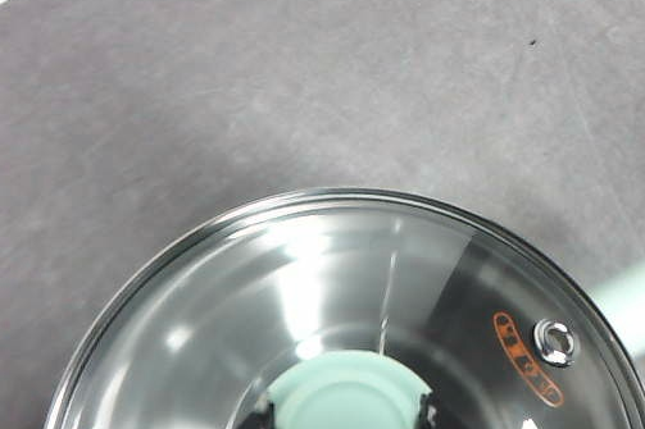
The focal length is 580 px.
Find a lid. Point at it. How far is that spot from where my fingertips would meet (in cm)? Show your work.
Where the fingertips would meet: pixel (352, 418), depth ~ 12.3 cm
Lid: pixel (434, 300), depth ~ 17.7 cm
Forward = object depth - fingertip depth = 17.7 - 12.3 = 5.4 cm
Right of the fingertips ~ 2.5 cm
Down from the fingertips ~ -2.3 cm
Total distance = sqrt(forward**2 + right**2 + down**2) = sqrt(5.4**2 + 2.5**2 + (-2.3)**2) = 6.4 cm
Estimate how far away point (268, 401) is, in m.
0.118
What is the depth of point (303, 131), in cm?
37.7
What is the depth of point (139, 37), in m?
0.406
